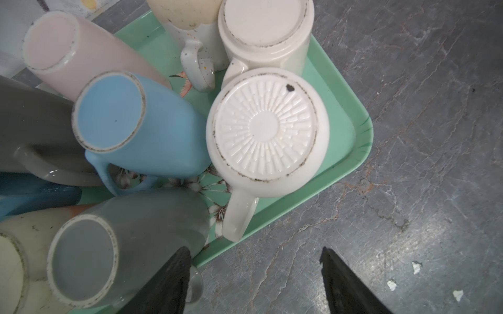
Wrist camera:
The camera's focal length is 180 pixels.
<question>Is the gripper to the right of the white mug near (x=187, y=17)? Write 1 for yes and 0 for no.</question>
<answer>1</answer>
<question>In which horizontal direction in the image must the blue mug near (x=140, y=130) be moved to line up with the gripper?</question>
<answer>Right</answer>
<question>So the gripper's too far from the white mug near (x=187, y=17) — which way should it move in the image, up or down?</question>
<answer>Up</answer>
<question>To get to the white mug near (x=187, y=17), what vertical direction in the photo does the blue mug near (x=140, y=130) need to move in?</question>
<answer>Up</answer>
